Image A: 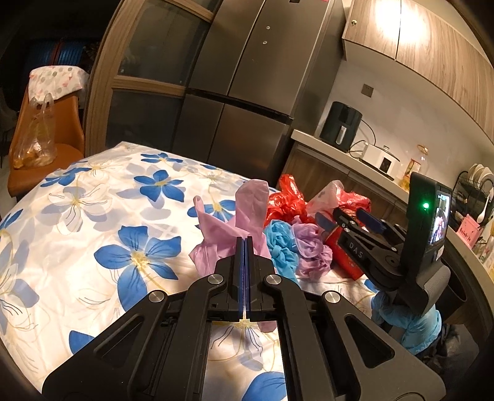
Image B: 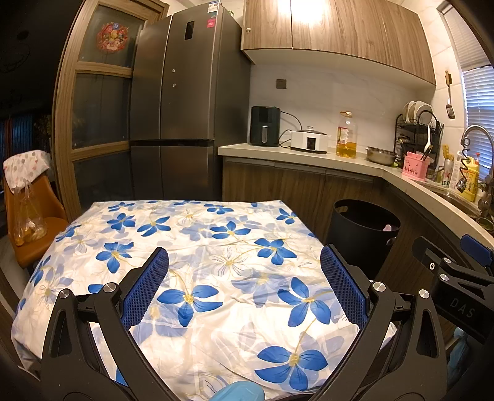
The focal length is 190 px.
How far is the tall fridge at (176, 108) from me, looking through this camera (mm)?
973 mm
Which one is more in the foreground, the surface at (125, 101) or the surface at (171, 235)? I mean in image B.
The surface at (171, 235)
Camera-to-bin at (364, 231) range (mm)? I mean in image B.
379 mm
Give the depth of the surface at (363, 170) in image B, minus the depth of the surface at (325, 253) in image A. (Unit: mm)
627 mm
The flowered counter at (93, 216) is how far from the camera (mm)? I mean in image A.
173 mm
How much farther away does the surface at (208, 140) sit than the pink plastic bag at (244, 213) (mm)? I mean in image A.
873 mm
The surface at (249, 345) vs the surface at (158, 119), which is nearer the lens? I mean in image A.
The surface at (249, 345)
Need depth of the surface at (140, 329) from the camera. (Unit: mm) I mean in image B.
187 mm
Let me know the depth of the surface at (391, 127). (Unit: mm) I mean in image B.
1156 mm
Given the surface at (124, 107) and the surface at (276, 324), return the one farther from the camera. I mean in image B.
The surface at (124, 107)
